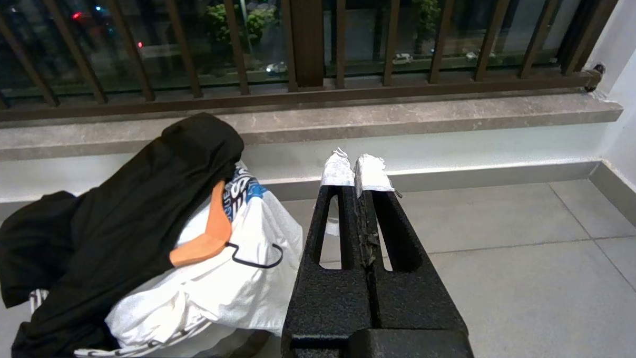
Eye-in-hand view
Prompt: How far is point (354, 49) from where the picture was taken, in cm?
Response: 87.5 centimetres

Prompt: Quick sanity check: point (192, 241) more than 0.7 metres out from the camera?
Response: Nope

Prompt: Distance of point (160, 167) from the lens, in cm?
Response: 64.8 centimetres

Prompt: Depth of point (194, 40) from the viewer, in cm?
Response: 85.0 centimetres

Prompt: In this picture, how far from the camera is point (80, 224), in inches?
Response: 22.6 inches

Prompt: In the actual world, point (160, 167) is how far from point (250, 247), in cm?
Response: 28.0 centimetres

